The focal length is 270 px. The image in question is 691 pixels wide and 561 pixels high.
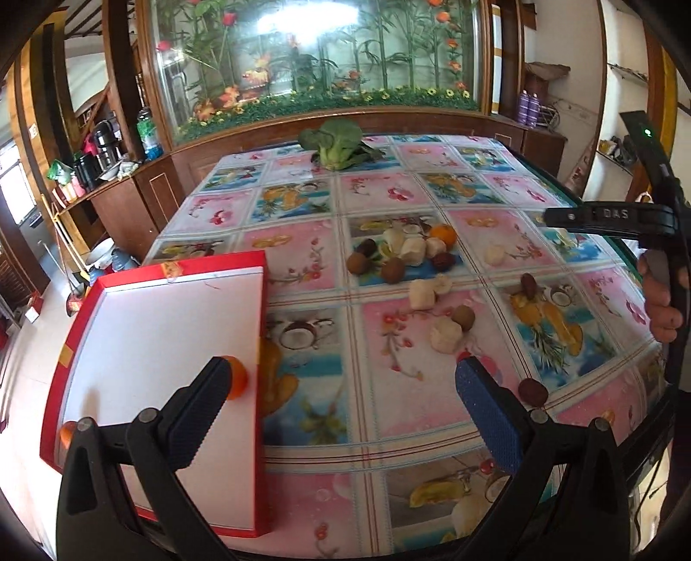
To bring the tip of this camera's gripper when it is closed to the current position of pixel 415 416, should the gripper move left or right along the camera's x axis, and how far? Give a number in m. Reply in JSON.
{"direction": "right", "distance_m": 0.052}

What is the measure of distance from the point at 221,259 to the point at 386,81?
4.365 feet

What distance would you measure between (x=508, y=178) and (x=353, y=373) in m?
0.50

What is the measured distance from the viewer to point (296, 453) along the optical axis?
154mm

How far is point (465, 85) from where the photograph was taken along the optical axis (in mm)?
1044

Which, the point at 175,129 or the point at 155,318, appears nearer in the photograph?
the point at 155,318

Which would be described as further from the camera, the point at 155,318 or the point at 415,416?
the point at 155,318

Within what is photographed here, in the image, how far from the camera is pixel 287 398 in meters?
0.18

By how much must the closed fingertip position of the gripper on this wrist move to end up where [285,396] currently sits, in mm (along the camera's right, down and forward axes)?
(-43, 50, 55)

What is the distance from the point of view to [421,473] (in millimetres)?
136

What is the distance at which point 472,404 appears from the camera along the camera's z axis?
84mm

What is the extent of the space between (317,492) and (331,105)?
1.42 meters

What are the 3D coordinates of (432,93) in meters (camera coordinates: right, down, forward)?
(0.481, -1.022, 1.089)

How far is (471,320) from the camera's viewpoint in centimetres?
20.4

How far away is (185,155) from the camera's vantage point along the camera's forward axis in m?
1.10

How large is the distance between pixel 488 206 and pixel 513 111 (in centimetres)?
143.0

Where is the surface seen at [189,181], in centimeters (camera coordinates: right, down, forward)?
(-84.9, -57.0, 121.8)

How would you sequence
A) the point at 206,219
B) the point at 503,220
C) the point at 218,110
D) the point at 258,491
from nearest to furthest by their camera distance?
1. the point at 258,491
2. the point at 503,220
3. the point at 206,219
4. the point at 218,110

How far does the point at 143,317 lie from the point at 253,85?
4.148ft

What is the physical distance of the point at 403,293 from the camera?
0.25 m

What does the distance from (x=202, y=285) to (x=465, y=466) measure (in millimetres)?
297

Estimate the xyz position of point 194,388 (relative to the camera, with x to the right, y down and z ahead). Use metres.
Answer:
(-0.051, 0.036, 0.076)

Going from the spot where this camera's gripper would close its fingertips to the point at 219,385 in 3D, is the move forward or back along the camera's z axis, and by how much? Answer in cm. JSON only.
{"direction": "back", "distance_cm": 4.1}

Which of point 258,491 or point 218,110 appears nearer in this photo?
point 258,491

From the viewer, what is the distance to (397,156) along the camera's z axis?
50.7 centimetres

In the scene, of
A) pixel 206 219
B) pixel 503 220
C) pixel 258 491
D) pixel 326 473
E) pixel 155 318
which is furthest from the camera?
pixel 206 219

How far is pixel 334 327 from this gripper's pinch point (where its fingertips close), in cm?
9.8
